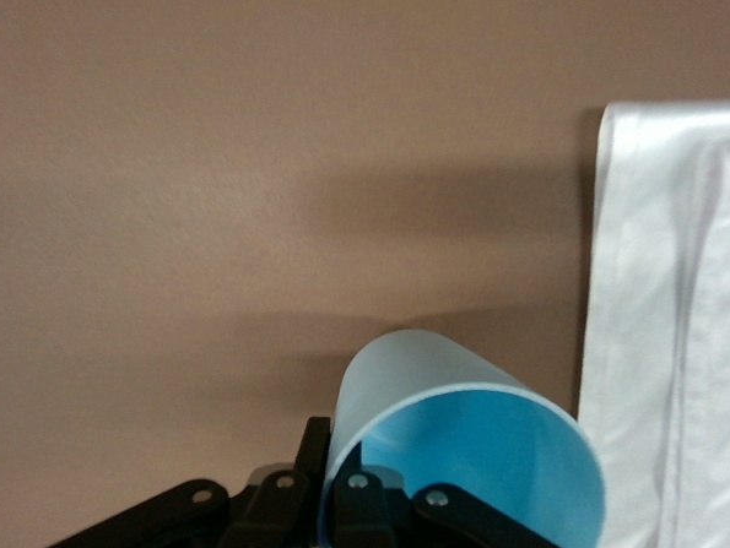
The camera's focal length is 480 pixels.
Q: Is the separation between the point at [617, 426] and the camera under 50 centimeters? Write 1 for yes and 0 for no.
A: 1
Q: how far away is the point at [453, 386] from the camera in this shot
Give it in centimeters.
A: It's roughly 13.0 centimeters from the lens.
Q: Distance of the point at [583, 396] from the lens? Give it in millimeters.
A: It's 219 millimeters away.
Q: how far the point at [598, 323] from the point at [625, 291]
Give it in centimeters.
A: That's roughly 1.8 centimeters.
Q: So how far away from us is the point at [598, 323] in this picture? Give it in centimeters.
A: 21.4 centimeters from the camera.
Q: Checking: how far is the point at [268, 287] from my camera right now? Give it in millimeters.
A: 217 millimeters, roughly.
